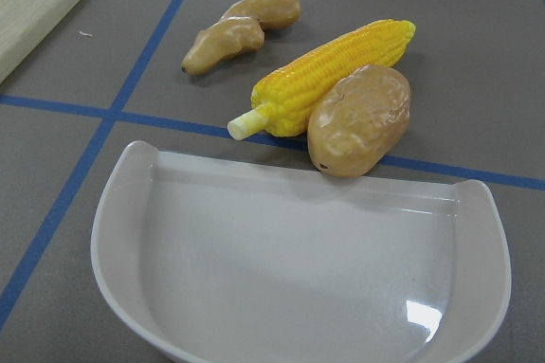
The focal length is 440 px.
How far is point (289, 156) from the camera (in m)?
0.324
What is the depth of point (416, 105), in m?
0.368
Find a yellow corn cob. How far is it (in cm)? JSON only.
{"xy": [285, 97], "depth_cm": 29.7}
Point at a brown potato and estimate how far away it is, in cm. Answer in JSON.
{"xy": [358, 120], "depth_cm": 27.8}
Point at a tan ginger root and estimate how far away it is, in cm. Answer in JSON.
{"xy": [272, 9], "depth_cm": 39.1}
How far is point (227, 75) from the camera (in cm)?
37.2
